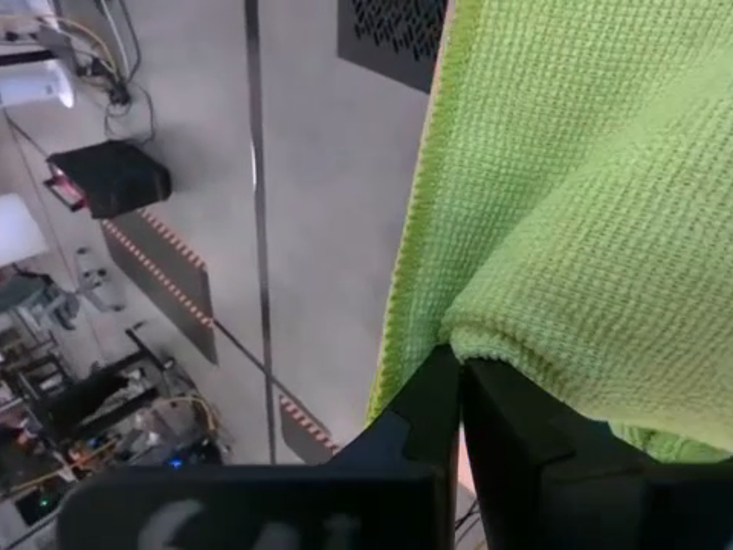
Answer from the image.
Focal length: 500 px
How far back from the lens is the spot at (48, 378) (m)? Maybe 5.149 metres.
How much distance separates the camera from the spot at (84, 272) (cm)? Its depth is about 421.7 centimetres.
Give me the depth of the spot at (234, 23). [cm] Its depth is about 171.1 centimetres.
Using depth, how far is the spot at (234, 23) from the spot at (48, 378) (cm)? Approximately 475.6 centimetres.
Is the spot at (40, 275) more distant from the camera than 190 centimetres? Yes.
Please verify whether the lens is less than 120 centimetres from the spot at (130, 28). No.
